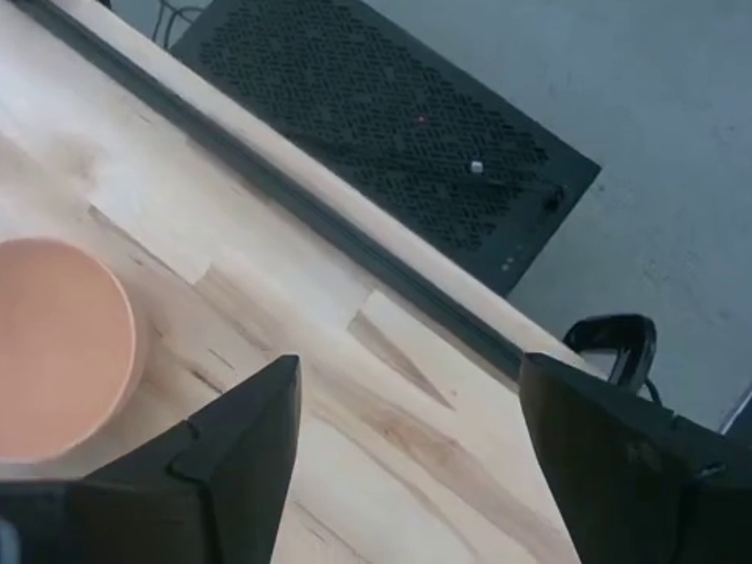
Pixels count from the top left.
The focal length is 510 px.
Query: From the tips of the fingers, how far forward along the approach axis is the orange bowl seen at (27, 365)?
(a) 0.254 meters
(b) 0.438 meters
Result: a
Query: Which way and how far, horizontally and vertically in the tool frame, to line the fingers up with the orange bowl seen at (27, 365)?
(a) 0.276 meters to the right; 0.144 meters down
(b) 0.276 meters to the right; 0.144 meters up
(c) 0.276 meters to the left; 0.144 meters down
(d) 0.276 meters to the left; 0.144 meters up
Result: c
